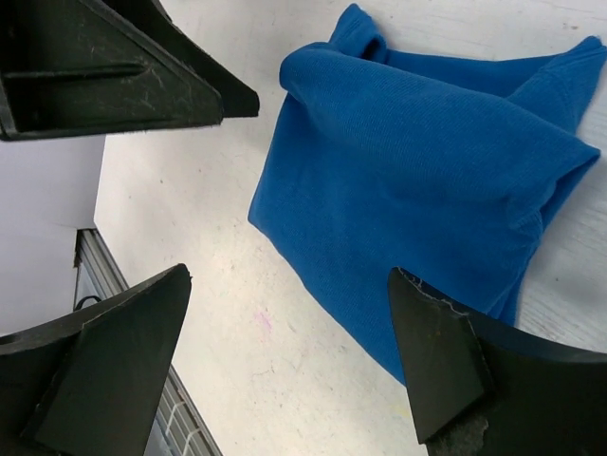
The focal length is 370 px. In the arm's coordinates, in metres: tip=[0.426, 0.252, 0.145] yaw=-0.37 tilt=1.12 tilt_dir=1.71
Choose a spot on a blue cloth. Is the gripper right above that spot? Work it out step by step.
Blue cloth: at (429, 165)
Where the gripper would land: (432, 263)
Gap right in the image ≈ 0.024 m
Gap up in the image ≈ 0.051 m
Image right, in the arm's axes = (cos(yaw), sin(yaw)) = (cos(-0.37), sin(-0.37)) = (0.932, -0.362)
Image up, in the arm's axes = (-sin(yaw), cos(yaw)) = (0.362, 0.932)
Move = gap right × image right + gap up × image up = 0.024 × (0.932, -0.362) + 0.051 × (0.362, 0.932) = (0.041, 0.039) m
Goal = tip + move = (0.426, 0.252) + (0.041, 0.039) = (0.467, 0.291) m
Length of the move = √(0.041² + 0.039²) = 0.057 m
Lined up (within 0.02 m)? 0.057 ≥ 0.02, so no
